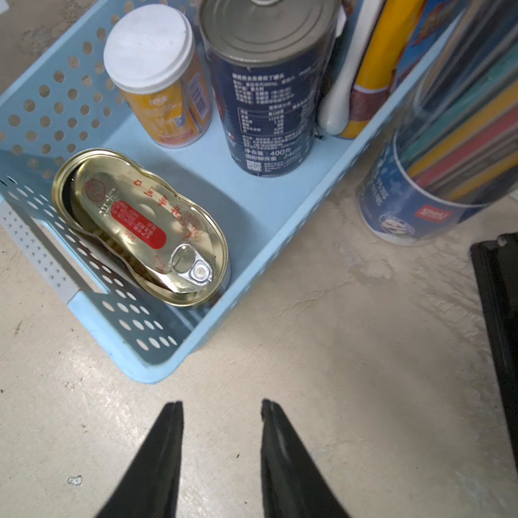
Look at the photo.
(1) Tell me how much farther the gripper must advance to line up with the orange-yellow can. (in centimeters) Round it. Number only.
Solution: 18
(2) What translation of the gripper, in its own frame, lands the fingertips on the light blue basket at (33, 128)? (in centimeters) Round it. Number only. Positive means right and up and forward.
Solution: -16, 7, 19
(3) I'm trying to aim at the orange-yellow can — tell me the sideways and up/down shift. (in centimeters) Round it. Number only. Positive means right and up.
Solution: -5, 11
